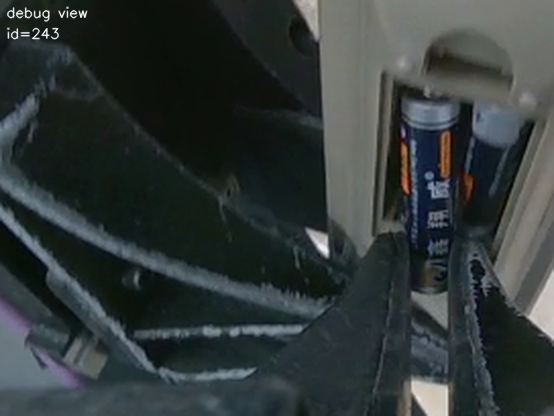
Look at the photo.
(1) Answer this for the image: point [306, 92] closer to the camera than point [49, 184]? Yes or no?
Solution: no
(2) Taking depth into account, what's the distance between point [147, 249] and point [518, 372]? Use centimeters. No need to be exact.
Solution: 8
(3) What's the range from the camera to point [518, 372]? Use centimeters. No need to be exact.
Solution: 8
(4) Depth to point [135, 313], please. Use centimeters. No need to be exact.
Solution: 19
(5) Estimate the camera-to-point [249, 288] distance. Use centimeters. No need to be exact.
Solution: 16
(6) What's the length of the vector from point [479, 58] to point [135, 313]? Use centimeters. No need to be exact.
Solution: 11
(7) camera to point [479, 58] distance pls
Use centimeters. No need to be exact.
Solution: 11
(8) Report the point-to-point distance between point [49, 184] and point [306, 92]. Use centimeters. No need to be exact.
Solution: 6
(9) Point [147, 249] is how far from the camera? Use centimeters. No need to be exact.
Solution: 15
